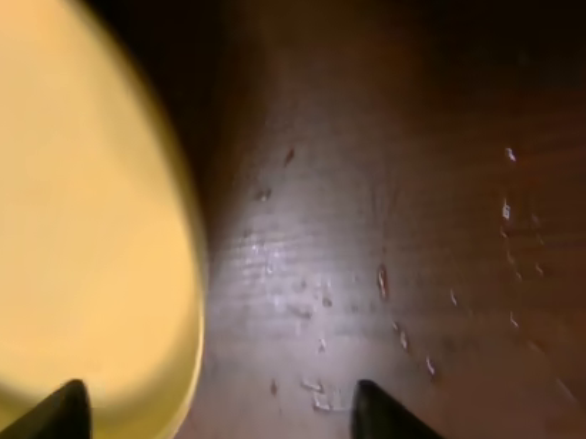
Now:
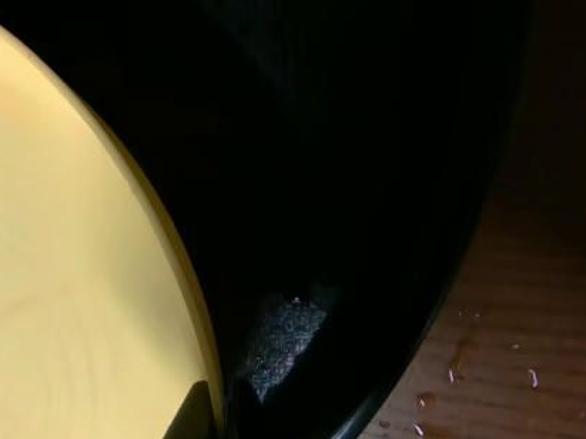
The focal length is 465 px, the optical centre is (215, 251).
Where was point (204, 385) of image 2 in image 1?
on the gripper
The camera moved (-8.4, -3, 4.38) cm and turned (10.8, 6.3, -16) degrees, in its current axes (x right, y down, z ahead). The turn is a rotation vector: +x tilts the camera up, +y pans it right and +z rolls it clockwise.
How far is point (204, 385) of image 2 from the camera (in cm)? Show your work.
Match in image 1: it moves with the camera, so can't triangulate
Depth ≈ 8.9 cm
